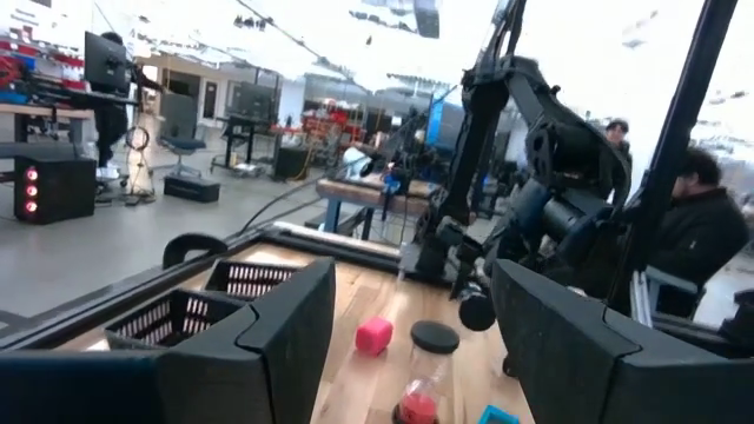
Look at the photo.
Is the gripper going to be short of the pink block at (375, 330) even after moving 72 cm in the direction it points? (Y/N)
N.
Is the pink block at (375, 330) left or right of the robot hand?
Left.
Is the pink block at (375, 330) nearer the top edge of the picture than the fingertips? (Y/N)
N.
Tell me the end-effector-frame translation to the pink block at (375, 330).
Left 1.7 cm, down 23.9 cm, forward 30.2 cm.
